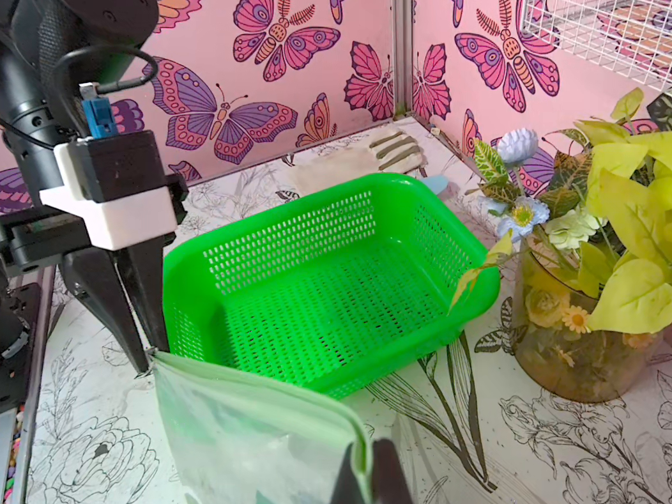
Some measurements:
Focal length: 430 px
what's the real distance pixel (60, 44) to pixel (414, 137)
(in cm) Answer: About 73 centimetres, straight-line.
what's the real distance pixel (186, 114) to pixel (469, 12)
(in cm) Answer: About 55 centimetres, straight-line.
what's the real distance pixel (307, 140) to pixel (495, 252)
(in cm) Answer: About 70 centimetres, straight-line.
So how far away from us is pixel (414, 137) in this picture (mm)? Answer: Pixel (414, 137) sits about 877 millimetres away.
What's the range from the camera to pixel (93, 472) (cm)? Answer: Estimated at 50 centimetres.
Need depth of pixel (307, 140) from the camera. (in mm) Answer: Estimated at 979 millimetres.
